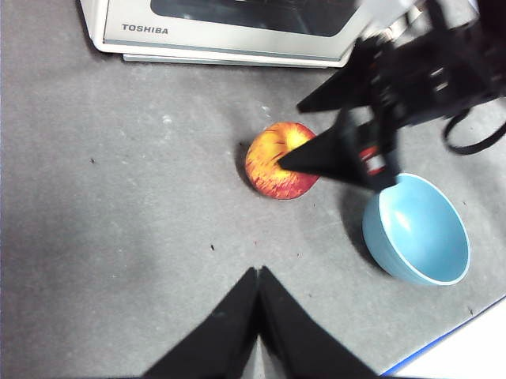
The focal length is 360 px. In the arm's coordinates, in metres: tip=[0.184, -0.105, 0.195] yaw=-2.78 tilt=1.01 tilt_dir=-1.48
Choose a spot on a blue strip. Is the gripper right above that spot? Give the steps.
Blue strip: at (421, 350)
Going straight down, the gripper lands at: (160, 361)
Error right in the picture ≈ 0.265 m
Error up in the picture ≈ 0.027 m
Picture right, in the arm's axes = (cos(yaw), sin(yaw)) = (cos(-2.78), sin(-2.78)) = (-0.935, -0.354)
Picture up, in the arm's axes = (-sin(yaw), cos(yaw)) = (0.354, -0.935)
Move = error right × picture right + error up × picture up = 0.265 × (-0.935, -0.354) + 0.027 × (0.354, -0.935) = (-0.238, -0.119) m
Target = tip + move = (0.184, -0.105) + (-0.238, -0.119) = (-0.054, -0.224) m
Distance to move = √((-0.238)² + (-0.119)²) = 0.266 m
Lined up (within 0.02 m)? 0.266 ≥ 0.02, so no
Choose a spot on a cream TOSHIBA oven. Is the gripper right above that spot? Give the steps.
Cream TOSHIBA oven: at (230, 32)
Going straight down, the gripper lands at: (160, 361)
Error right in the picture ≈ 0.011 m
Error up in the picture ≈ 0.296 m
Picture right, in the arm's axes = (cos(yaw), sin(yaw)) = (cos(-2.78), sin(-2.78)) = (-0.935, -0.354)
Picture up, in the arm's axes = (-sin(yaw), cos(yaw)) = (0.354, -0.935)
Move = error right × picture right + error up × picture up = 0.011 × (-0.935, -0.354) + 0.296 × (0.354, -0.935) = (0.094, -0.281) m
Target = tip + move = (0.184, -0.105) + (0.094, -0.281) = (0.278, -0.386) m
Distance to move = √(0.094² + (-0.281)²) = 0.296 m
Lined up (within 0.02 m)? 0.296 ≥ 0.02, so no
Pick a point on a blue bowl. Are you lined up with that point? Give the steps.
Blue bowl: at (417, 229)
Going straight down, the gripper lands at: (160, 361)
Error right in the picture ≈ 0.277 m
Error up in the picture ≈ 0.157 m
Picture right, in the arm's axes = (cos(yaw), sin(yaw)) = (cos(-2.78), sin(-2.78)) = (-0.935, -0.354)
Picture up, in the arm's axes = (-sin(yaw), cos(yaw)) = (0.354, -0.935)
Move = error right × picture right + error up × picture up = 0.277 × (-0.935, -0.354) + 0.157 × (0.354, -0.935) = (-0.203, -0.245) m
Target = tip + move = (0.184, -0.105) + (-0.203, -0.245) = (-0.019, -0.350) m
Distance to move = √((-0.203)² + (-0.245)²) = 0.318 m
Lined up (within 0.02 m)? 0.318 ≥ 0.02, so no
